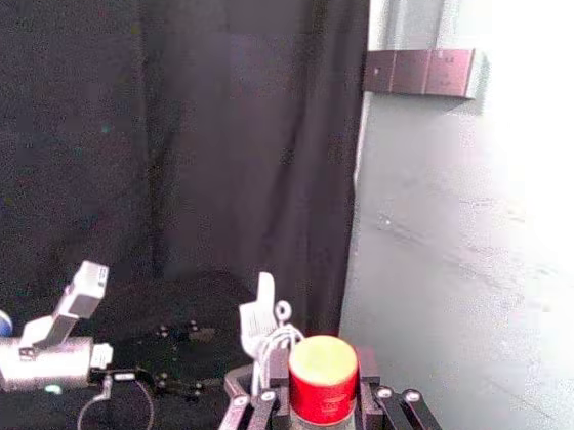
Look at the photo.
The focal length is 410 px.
The red cap less wide than 1 cm? Answer yes or no. No
Depth reading at the red cap (cm)? Just the number. 16.4
